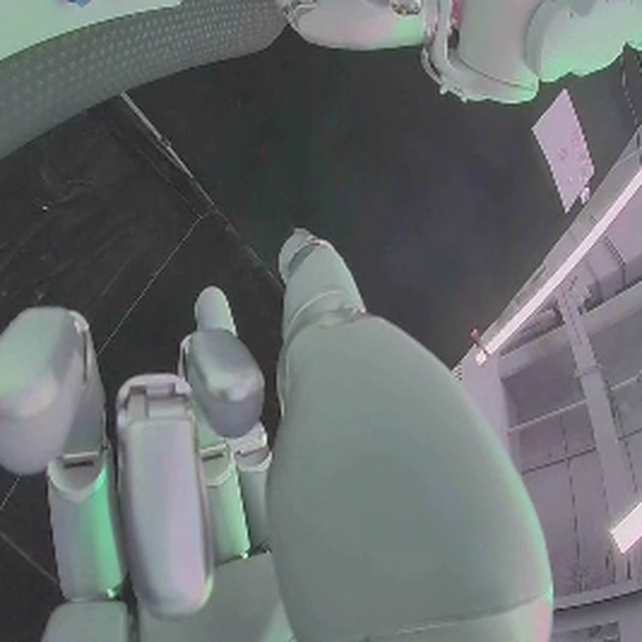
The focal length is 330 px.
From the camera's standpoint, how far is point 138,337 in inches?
27.45

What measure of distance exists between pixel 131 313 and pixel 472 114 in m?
1.06

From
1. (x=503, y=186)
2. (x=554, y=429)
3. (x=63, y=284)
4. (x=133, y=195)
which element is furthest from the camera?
(x=554, y=429)

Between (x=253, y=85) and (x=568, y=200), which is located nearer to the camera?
(x=253, y=85)

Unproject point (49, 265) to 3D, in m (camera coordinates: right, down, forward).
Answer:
(-0.621, -0.116, 0.582)

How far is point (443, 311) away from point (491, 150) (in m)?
0.46

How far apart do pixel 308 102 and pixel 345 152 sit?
0.501 feet

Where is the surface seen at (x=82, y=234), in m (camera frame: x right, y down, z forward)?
(-0.572, -0.180, 0.648)

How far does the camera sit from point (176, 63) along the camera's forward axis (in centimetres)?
37.6

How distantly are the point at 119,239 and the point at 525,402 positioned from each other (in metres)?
2.99

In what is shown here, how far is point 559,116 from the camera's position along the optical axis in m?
0.88

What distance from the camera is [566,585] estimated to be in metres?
1.59

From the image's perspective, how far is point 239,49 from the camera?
512 millimetres

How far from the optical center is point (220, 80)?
0.78 meters

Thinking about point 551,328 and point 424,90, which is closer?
point 424,90

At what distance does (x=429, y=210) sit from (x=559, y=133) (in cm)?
56.1

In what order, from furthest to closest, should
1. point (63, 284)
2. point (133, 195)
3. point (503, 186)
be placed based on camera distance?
point (503, 186) → point (133, 195) → point (63, 284)

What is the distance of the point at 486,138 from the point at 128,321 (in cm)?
110.3

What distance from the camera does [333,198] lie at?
3.039ft

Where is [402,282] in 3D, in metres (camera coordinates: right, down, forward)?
(0.266, -0.102, 1.037)

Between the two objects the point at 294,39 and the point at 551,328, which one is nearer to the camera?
the point at 294,39

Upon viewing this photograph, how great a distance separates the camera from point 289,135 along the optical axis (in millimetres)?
854

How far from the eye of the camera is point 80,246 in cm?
64.0
